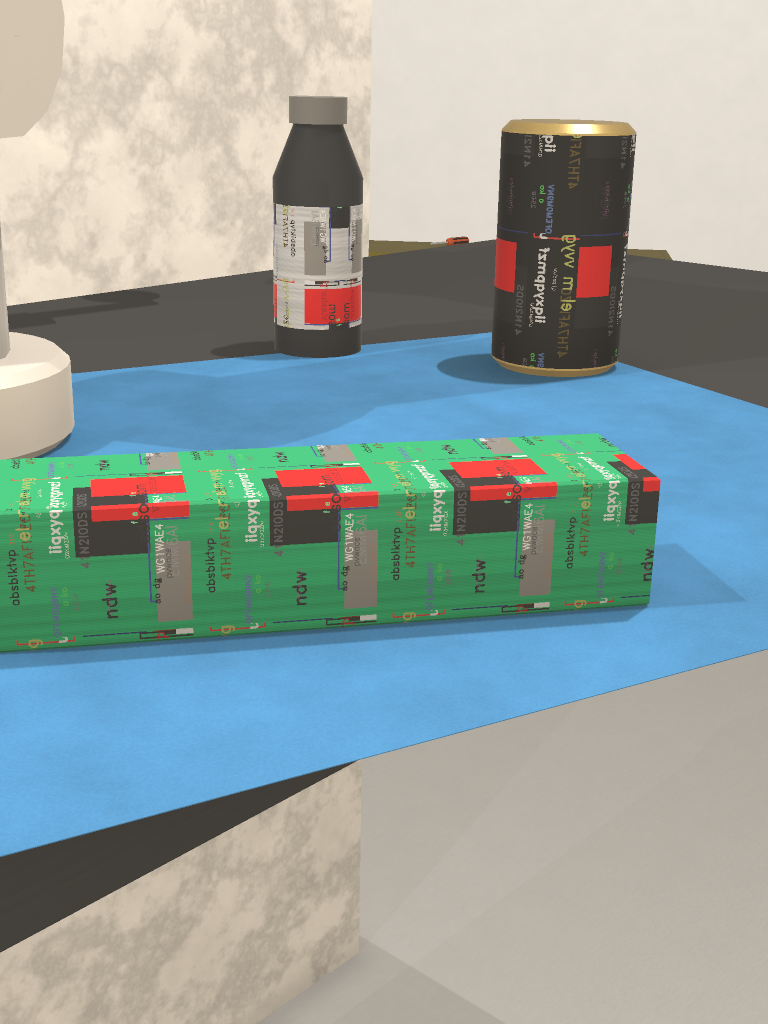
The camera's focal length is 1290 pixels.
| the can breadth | 64 mm. |
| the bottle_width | 46 mm. |
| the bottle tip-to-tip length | 131 mm. |
